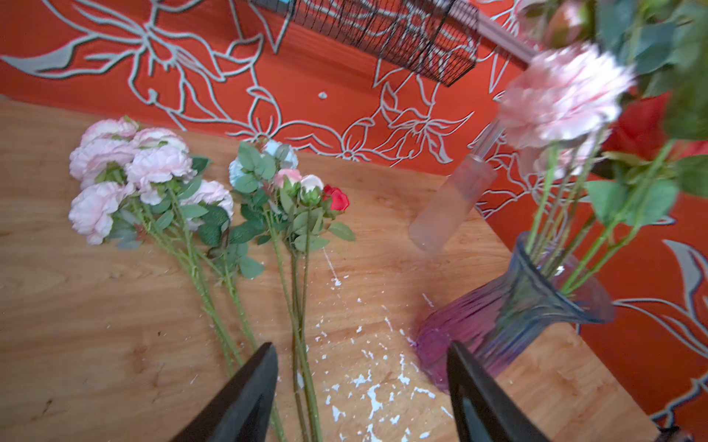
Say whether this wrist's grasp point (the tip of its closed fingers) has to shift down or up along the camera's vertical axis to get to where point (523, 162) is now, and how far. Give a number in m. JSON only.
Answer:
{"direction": "up", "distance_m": 0.094}

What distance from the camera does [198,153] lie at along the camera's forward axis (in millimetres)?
491

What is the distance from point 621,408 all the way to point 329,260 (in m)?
0.587

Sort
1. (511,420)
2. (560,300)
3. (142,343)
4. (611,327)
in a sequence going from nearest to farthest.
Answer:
(511,420), (560,300), (142,343), (611,327)

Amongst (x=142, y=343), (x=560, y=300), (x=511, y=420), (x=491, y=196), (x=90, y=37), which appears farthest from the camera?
(x=491, y=196)

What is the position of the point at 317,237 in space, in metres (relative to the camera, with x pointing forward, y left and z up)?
(0.424, 0.072, -0.039)

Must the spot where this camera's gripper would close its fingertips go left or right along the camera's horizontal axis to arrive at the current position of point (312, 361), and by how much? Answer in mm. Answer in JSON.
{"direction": "left", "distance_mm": 59}

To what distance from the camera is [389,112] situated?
26.71 inches

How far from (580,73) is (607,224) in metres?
0.147

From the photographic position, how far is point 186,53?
462 mm

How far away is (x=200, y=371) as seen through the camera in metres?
0.264

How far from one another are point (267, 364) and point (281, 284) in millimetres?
296

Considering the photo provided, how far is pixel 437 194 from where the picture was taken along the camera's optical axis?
1.710ft

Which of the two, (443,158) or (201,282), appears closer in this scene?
(201,282)

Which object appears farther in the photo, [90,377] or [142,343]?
[142,343]

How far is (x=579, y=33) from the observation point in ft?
0.588

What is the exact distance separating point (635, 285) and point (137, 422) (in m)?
0.860

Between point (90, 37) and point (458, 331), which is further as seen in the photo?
point (90, 37)

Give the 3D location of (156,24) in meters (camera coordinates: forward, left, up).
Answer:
(0.425, 0.350, 0.301)

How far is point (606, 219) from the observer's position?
0.227m

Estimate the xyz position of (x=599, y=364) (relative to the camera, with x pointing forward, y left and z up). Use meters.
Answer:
(0.511, -0.494, -0.294)

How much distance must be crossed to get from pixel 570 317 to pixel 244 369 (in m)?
0.276

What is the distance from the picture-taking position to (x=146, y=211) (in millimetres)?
329

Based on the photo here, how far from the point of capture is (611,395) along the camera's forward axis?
464 mm

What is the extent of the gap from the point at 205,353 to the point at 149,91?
0.481 m

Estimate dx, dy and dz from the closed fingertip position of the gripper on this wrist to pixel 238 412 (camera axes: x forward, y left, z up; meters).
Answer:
(-0.027, 0.032, 0.000)

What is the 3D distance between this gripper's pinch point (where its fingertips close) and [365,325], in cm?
29.9
